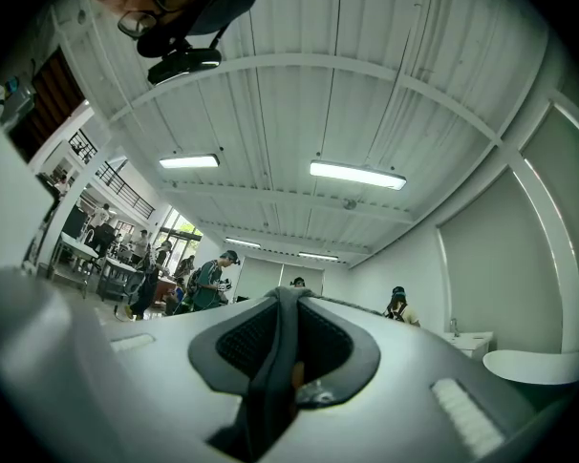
1. Find the distance between pixel (401, 269) and the camera.
2.70 m
2. Find the distance between pixel (246, 220) and the camera.
3.78 m
3. Find the distance between pixel (354, 151) and the camera.
1.55 m
4. Find the distance between pixel (275, 167) and the camera.
2.03 m
5. Find the distance between pixel (343, 216) and the camera.
2.82 m
6. Find the distance between pixel (302, 270) and the camera.
5.61 m
